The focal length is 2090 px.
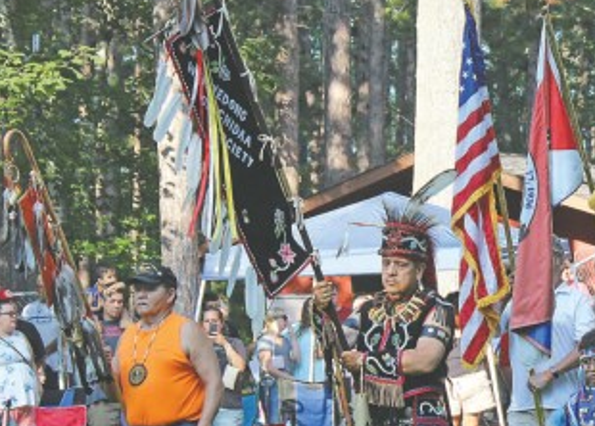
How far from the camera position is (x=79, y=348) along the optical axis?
11377mm

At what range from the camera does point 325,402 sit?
1966 cm

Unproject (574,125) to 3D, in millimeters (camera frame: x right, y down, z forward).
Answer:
(1415, -446, 10630)

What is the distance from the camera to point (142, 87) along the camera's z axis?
34.3 meters

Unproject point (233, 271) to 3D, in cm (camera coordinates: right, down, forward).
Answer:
(-32, 29, 1039)

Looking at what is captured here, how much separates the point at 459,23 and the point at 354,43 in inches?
1658

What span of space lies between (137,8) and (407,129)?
29291mm

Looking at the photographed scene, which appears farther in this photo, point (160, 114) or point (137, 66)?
point (137, 66)

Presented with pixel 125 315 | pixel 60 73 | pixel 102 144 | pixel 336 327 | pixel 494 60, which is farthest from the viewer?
pixel 494 60

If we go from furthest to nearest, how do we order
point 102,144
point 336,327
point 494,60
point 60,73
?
point 494,60
point 102,144
point 60,73
point 336,327

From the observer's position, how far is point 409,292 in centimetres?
1013

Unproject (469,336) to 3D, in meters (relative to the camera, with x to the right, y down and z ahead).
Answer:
(0.89, 0.64, 10.86)

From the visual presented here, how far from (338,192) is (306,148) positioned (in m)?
29.7

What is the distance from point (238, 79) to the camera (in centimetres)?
1027

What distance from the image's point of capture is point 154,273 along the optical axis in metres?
11.1

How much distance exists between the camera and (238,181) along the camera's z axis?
10.3m

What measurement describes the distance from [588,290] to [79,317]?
308 cm

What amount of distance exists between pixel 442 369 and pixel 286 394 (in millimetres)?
9495

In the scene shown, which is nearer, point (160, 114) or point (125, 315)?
point (160, 114)

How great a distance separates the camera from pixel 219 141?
1027 centimetres

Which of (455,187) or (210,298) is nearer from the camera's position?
(455,187)

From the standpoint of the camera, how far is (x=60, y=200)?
109ft

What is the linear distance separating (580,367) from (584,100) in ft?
135
